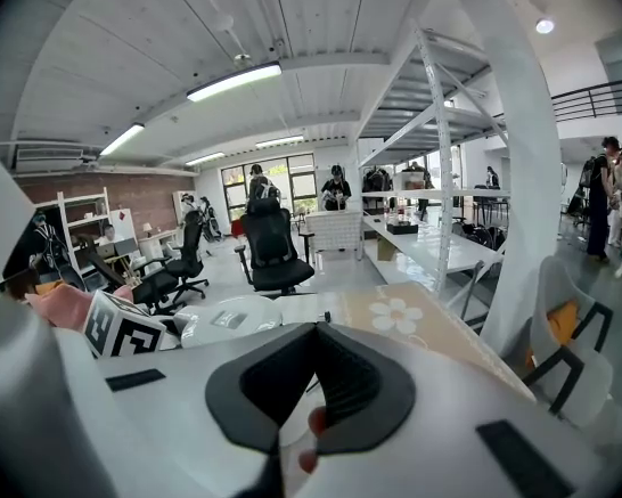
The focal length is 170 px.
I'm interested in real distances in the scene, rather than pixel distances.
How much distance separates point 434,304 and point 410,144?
1.337 m

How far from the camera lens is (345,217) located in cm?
247.1

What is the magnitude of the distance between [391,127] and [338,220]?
1465 mm

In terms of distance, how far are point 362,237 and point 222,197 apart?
13.462 ft

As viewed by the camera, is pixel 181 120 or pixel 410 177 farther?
pixel 181 120

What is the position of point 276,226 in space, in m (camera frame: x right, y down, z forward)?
(-0.357, -0.232, 1.739)

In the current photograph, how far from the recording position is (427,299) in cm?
55.4

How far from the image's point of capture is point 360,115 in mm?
3122

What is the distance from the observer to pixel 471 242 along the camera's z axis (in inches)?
42.24

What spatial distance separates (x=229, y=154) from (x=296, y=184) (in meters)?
2.134

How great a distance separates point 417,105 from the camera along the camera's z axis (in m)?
1.147

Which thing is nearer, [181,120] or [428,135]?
[428,135]

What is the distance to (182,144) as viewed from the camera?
3.250 meters

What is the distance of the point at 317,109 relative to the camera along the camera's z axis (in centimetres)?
297.6

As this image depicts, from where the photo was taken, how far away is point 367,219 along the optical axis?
7.445ft

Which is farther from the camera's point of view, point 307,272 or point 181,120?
point 181,120

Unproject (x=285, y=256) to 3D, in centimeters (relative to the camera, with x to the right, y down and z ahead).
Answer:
(-26.9, 8.5, 179.8)

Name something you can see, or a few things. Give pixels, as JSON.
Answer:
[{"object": "kettle", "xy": [230, 319]}]
